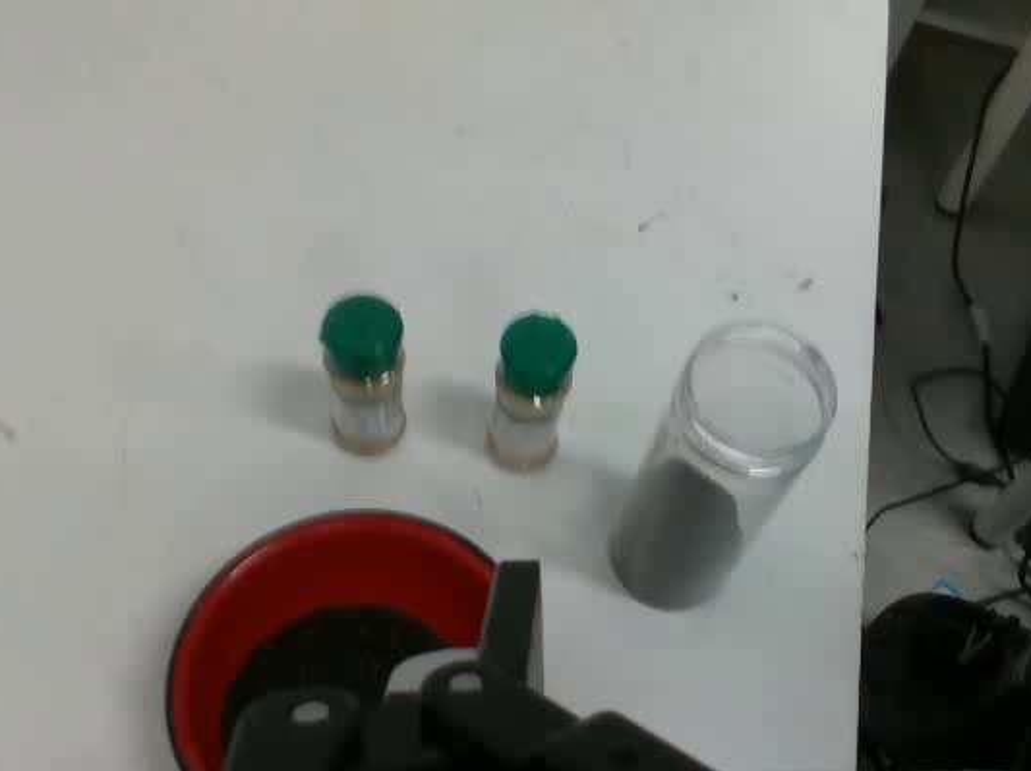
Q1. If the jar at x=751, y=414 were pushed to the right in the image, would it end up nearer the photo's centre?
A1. No.

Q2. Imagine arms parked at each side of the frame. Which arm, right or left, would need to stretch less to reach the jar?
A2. Right.

